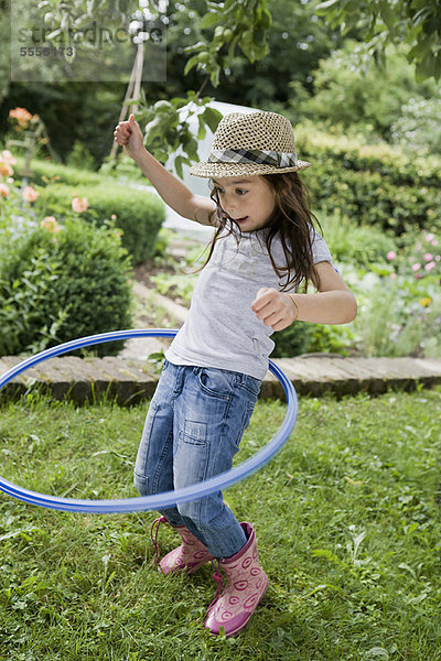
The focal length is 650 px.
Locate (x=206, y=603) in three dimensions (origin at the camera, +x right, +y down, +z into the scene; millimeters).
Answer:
(-43, 861, 2051)

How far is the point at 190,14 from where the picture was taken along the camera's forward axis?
15406 mm

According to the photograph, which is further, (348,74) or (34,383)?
(348,74)

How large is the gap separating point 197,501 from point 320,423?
181 cm

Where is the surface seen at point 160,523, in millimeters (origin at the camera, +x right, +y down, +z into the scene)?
(-221, 711, 2389)

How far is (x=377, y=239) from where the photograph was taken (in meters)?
7.95

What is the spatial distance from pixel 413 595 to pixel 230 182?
61.5 inches

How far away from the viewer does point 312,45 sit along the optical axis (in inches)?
762

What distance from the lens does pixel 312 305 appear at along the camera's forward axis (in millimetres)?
1586

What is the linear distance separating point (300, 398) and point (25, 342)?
1.64 metres

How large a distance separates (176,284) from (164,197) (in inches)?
158

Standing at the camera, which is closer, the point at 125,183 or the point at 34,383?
the point at 34,383

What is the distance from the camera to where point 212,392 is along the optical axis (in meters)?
1.81

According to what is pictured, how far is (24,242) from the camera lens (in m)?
3.80

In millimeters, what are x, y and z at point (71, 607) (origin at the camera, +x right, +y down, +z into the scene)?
(-440, 816, 1913)

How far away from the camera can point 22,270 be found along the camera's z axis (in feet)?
12.3

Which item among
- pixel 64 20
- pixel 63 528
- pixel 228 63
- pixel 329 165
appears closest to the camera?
pixel 63 528

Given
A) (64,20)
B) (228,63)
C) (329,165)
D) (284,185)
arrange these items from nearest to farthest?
(284,185) → (64,20) → (228,63) → (329,165)

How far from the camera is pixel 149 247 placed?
7234 mm

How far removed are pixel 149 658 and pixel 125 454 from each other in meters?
1.04

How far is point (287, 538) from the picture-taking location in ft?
7.93

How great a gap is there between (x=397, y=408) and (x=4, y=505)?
8.24ft

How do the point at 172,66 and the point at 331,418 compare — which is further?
the point at 172,66
